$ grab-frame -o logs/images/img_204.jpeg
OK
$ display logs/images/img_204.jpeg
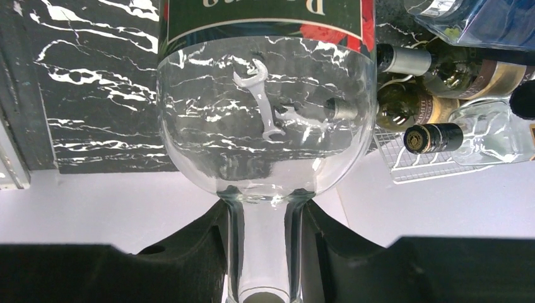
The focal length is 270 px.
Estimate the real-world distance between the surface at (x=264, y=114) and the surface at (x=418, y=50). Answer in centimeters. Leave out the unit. 29.7
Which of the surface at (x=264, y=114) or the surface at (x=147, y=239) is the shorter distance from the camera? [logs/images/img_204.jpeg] surface at (x=264, y=114)
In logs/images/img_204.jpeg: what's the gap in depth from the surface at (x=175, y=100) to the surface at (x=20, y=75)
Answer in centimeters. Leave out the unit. 17.3
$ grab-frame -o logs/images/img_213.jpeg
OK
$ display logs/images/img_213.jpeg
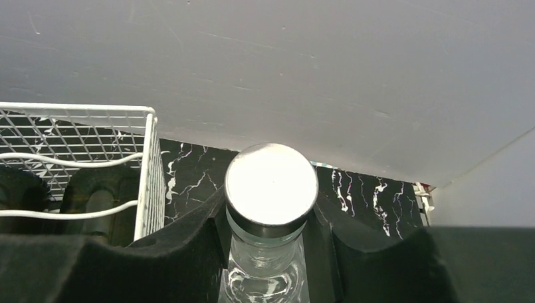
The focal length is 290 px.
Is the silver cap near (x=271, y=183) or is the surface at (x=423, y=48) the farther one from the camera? surface at (x=423, y=48)
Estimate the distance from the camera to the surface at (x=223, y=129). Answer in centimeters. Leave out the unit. 38.5
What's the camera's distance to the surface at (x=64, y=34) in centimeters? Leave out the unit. 28.2
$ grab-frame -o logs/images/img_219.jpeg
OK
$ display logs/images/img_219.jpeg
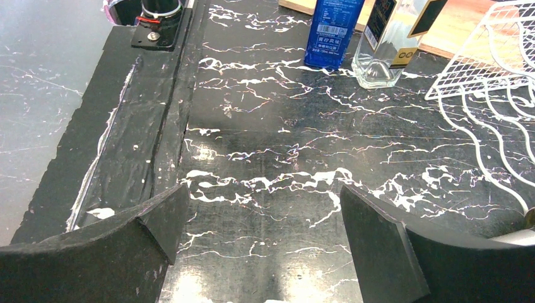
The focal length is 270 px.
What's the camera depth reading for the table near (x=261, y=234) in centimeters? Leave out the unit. 30.0
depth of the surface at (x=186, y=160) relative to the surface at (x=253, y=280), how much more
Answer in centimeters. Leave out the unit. 6.9
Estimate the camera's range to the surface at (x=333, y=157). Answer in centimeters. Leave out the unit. 35.7
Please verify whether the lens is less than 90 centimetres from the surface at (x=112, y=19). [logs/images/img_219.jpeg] Yep
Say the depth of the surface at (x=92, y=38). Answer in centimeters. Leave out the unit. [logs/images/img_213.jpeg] 28.5
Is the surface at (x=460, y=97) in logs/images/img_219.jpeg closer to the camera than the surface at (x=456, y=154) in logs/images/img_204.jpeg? Nope
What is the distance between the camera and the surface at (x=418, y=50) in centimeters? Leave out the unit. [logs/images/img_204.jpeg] 30.3
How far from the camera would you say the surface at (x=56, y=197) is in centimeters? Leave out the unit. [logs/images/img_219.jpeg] 30.7
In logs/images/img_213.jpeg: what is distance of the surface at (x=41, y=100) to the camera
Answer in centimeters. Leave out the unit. 35.0
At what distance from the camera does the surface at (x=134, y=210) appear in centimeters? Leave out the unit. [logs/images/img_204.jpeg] 52.4
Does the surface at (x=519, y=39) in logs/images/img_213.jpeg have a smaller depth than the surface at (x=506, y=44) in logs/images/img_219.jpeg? Yep
